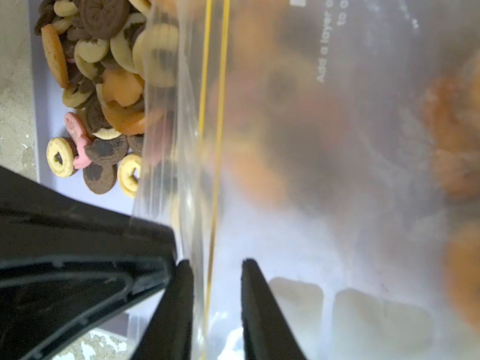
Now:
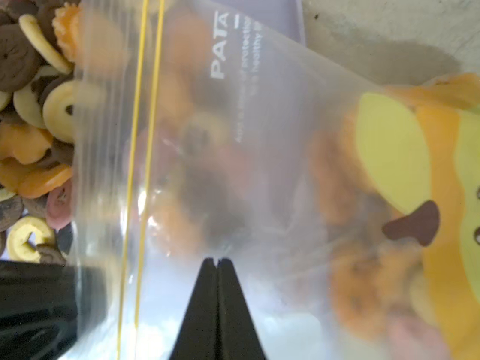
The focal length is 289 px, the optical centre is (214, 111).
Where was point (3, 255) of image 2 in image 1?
[115, 184]
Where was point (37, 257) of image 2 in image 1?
[139, 189]
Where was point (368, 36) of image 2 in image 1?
out of view
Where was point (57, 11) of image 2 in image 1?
out of view
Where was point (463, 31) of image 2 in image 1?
out of view
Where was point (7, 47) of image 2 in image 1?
out of view
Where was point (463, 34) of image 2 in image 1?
out of view
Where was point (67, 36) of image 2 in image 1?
out of view
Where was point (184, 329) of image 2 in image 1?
on the gripper
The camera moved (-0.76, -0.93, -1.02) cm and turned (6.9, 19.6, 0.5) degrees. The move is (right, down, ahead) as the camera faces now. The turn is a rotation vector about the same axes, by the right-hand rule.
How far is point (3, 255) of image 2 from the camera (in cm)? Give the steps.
Same point in image 1: (115, 184)
Lens distortion: small, but non-square pixels can throw off triangulation
Depth ~ 18.3 cm
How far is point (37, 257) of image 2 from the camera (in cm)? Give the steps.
Same point in image 1: (139, 189)
Lens distortion: small, but non-square pixels can throw off triangulation
Depth ~ 17.7 cm
